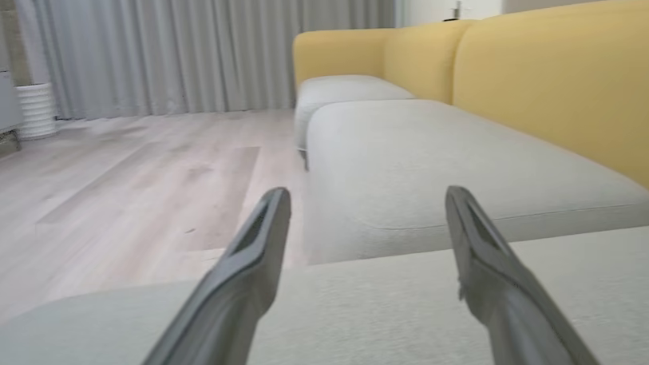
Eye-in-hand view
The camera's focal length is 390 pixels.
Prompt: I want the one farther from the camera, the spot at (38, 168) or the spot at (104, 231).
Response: Farther: the spot at (38, 168)

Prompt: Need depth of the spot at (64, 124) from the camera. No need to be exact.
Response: It's 3.3 metres away.

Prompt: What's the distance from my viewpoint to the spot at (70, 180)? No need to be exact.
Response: Depth: 1.9 metres.

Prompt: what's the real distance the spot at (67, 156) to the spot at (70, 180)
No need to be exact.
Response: It comes to 0.5 metres.

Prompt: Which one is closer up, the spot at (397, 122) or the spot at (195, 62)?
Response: The nearer one is the spot at (397, 122).

